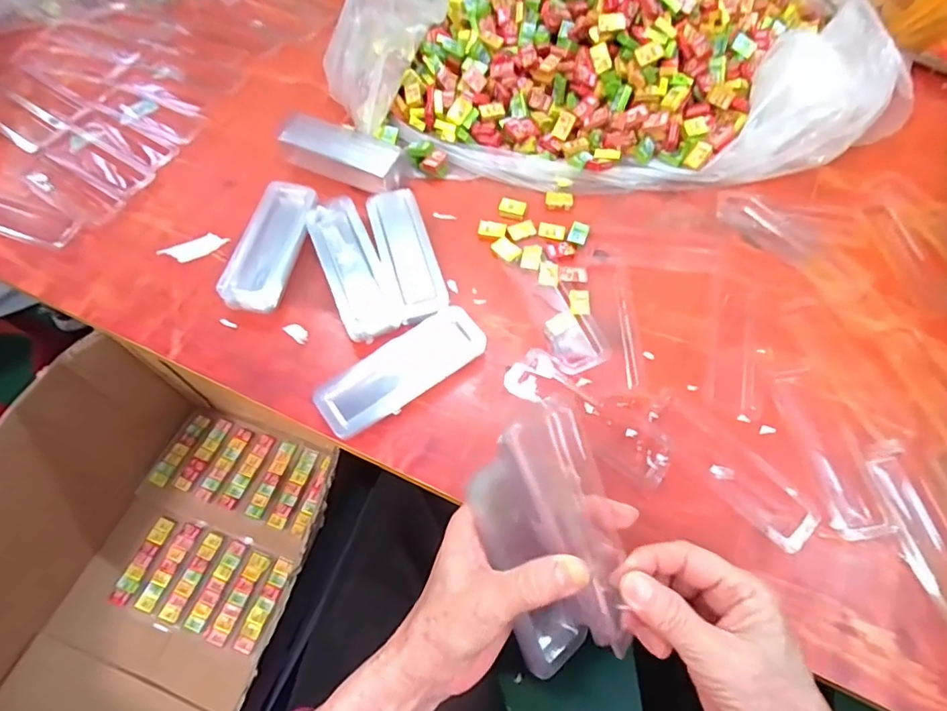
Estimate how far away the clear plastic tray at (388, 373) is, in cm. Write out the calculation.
Opposite edges: (326, 421), (475, 322)
Actual span ≈ 14.4 cm
Apparent span = sqrt((475 - 326)^2 + (421 - 322)^2) = 179 px
Focal length ≈ 540 px
Depth = focal length * actual span / apparent span = 540 * 14.4 / 179 = 43.4 cm
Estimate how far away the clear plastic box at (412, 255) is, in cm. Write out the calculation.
Opposite edges: (384, 192), (427, 317)
Actual span ≈ 12.1 cm
Apparent span = sqrt((427 - 384)^2 + (317 - 192)^2) = 132 px
Depth = focal length * actual span / apparent span = 540 * 12.1 / 132 = 49.5 cm
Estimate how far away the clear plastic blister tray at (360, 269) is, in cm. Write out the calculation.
Opposite edges: (329, 202), (379, 336)
Actual span ≈ 12.8 cm
Apparent span = sqrt((379 - 329)^2 + (336 - 202)^2) = 143 px
Depth = focal length * actual span / apparent span = 540 * 12.8 / 143 = 48.3 cm
